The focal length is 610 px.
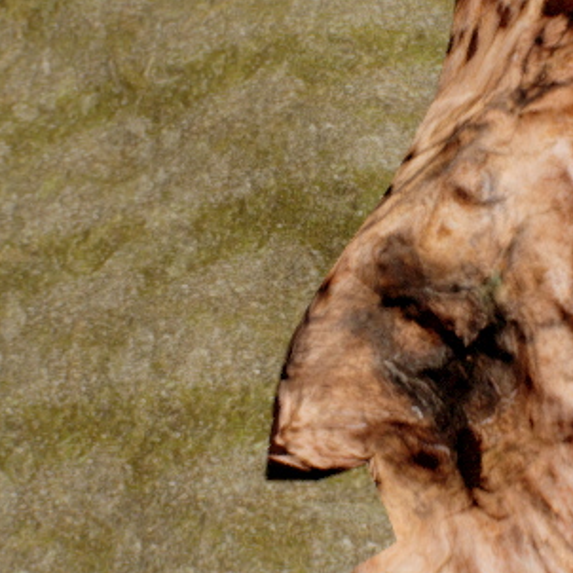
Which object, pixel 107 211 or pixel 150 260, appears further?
pixel 107 211

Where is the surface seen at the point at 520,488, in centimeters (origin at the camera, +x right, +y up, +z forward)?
(250, -214, 609)

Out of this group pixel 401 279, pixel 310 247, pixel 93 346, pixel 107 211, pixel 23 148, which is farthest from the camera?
pixel 23 148

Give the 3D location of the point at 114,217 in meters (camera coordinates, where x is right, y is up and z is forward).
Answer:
(-2.91, 1.24, 11.57)

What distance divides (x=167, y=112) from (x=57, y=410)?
5484 mm

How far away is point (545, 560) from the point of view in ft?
18.4

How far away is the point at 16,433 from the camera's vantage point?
11.1 metres

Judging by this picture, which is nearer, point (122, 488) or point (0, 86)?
point (122, 488)

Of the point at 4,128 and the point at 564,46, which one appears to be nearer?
the point at 564,46

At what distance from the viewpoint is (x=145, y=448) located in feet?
31.7

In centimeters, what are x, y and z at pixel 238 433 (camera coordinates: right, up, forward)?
(-60, -210, 899)

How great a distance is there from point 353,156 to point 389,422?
411cm

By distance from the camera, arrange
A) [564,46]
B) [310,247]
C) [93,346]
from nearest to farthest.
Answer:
[564,46] < [310,247] < [93,346]

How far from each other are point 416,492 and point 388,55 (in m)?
7.02

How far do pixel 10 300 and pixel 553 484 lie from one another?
9917 mm

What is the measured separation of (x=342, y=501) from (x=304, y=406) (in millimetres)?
1426

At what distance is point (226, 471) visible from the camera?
29.0 feet

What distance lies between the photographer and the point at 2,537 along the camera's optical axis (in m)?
10.6

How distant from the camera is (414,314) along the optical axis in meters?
7.62

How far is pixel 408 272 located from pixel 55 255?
23.1ft

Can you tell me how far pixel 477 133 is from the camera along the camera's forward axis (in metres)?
7.15

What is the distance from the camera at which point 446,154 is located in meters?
7.53

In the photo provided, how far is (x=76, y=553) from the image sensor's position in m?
9.76
